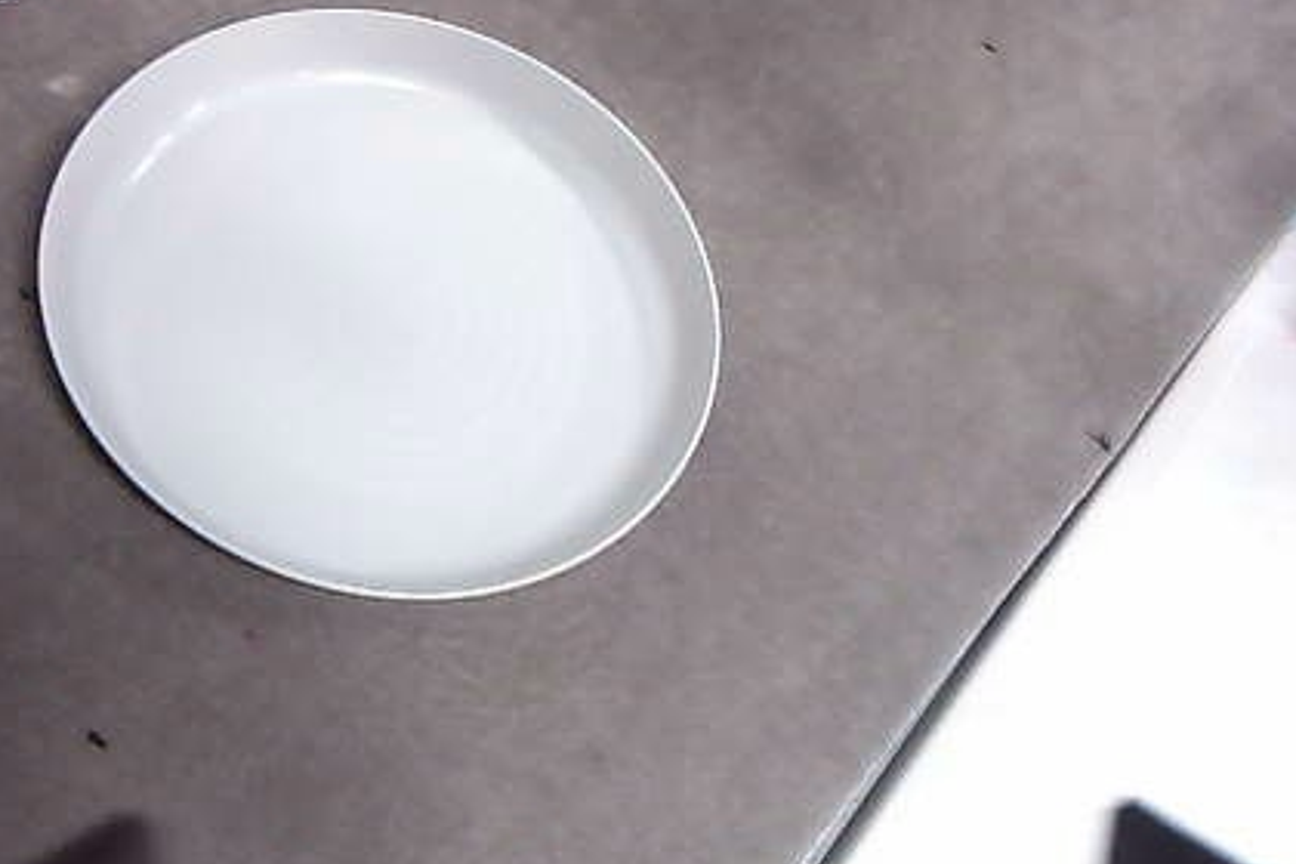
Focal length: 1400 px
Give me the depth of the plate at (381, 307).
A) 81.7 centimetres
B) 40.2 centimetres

B) 40.2 centimetres

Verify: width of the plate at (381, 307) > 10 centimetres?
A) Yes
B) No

A) Yes

